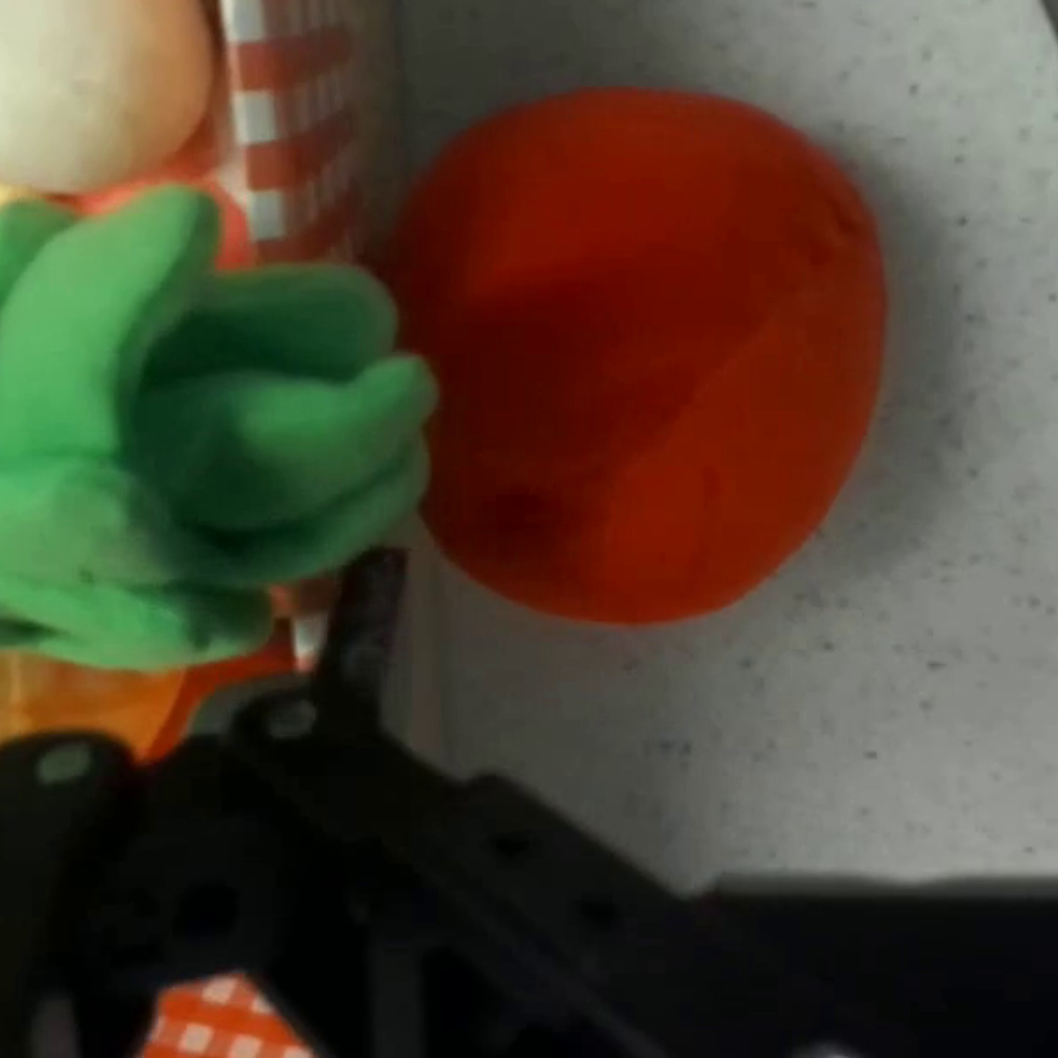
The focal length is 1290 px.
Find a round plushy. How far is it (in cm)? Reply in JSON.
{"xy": [632, 254], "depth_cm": 16.2}
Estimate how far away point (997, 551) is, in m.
0.235
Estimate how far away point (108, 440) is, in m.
0.111
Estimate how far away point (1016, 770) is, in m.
0.249
